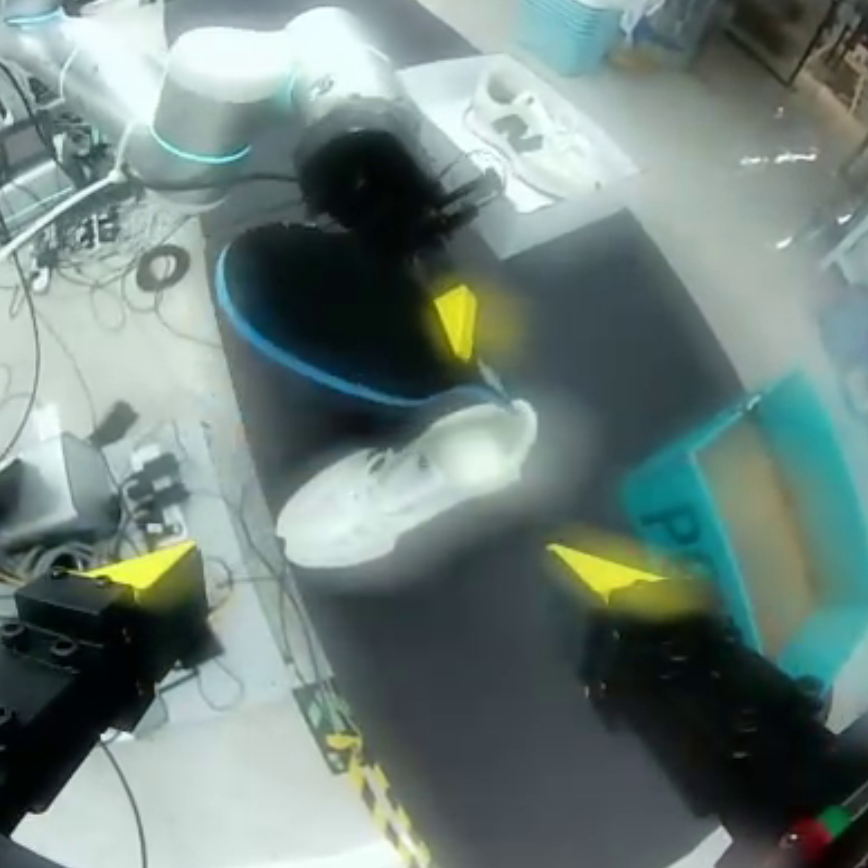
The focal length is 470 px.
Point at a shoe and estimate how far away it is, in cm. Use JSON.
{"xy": [406, 477], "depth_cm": 41.2}
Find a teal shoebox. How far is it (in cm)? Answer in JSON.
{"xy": [763, 513], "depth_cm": 50.3}
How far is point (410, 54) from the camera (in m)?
0.87
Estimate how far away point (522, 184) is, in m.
0.70
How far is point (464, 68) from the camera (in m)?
0.72
